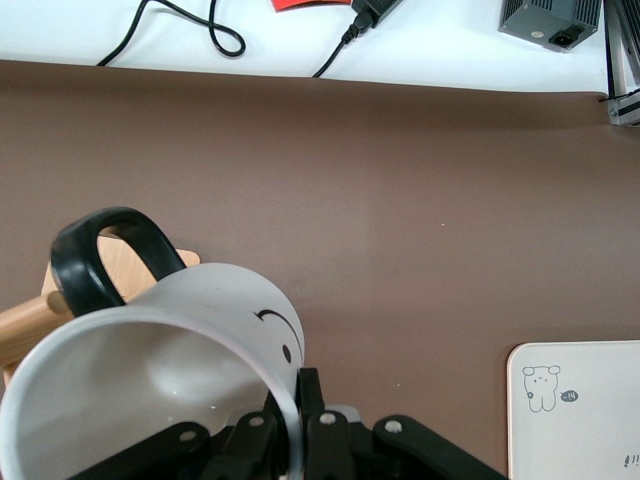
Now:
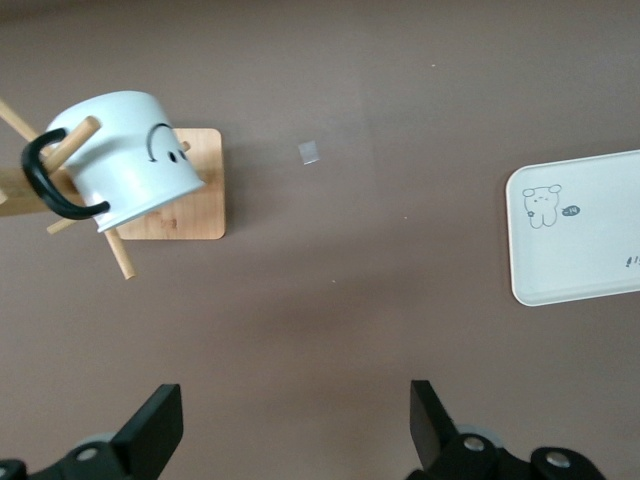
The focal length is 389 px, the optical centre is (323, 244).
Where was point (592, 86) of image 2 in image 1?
[588, 270]
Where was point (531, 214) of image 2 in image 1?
[530, 395]
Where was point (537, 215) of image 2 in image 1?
[536, 397]
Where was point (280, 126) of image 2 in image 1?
[272, 260]
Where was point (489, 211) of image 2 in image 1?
[488, 387]
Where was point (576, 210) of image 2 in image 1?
[574, 396]
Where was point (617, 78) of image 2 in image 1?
[609, 266]
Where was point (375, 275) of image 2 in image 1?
hidden
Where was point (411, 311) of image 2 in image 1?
out of view
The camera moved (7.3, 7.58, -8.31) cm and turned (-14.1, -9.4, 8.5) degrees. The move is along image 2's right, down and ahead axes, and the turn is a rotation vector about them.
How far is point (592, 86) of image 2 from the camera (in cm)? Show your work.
In image 1: (588, 270)
Lens distortion: small
Without the rotation = (588, 270) rotated by (14.1, 9.4, -8.5) degrees = (698, 118)
Shift in x = 698 - 592 = 106 px
Pixels from centre = 698 - 323 = 375 px
Depth = (focal length · move right - pixels from centre · move ahead) / shift = (389 · 7.3 - 375 · (-8.31)) / 106 = (2839.7 - (-3116.25)) / 106 = 5955.95 / 106 = 56.2 cm
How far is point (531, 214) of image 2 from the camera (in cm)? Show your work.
In image 1: (530, 395)
Lens distortion: small
Without the rotation = (530, 395) rotated by (14.1, 9.4, -8.5) degrees = (620, 265)
Shift in x = 620 - 531 = 89 px
Pixels from centre = 620 - 323 = 297 px
Depth = (focal length · move right - pixels from centre · move ahead) / shift = (389 · 7.3 - 297 · (-8.31)) / 89 = (2839.7 - (-2468.07)) / 89 = 5307.77 / 89 = 59.6 cm
